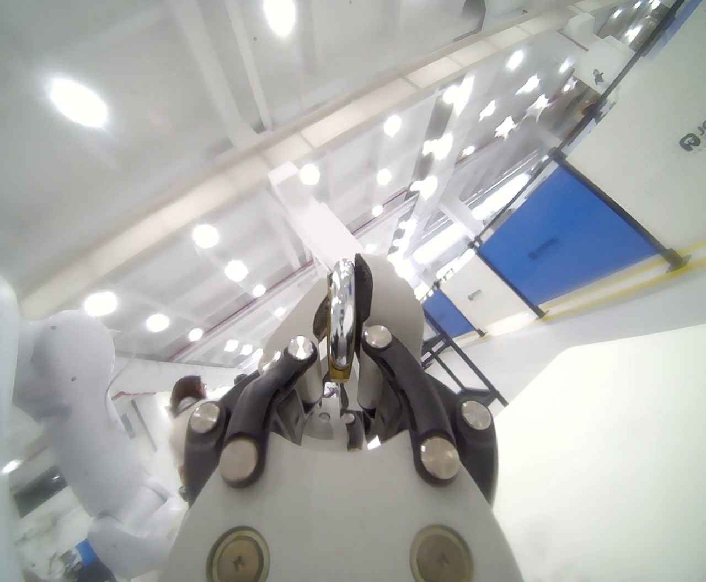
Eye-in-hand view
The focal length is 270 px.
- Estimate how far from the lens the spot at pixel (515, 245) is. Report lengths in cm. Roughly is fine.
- Approximately 281 cm
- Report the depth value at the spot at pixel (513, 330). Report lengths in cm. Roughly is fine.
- Approximately 345 cm
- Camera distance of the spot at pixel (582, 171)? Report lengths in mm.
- Approximately 1854 mm
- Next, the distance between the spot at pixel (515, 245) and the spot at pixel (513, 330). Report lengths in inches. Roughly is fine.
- Approximately 50 in
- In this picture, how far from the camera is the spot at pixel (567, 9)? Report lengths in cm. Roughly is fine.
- Approximately 310 cm
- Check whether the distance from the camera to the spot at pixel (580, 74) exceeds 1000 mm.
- Yes
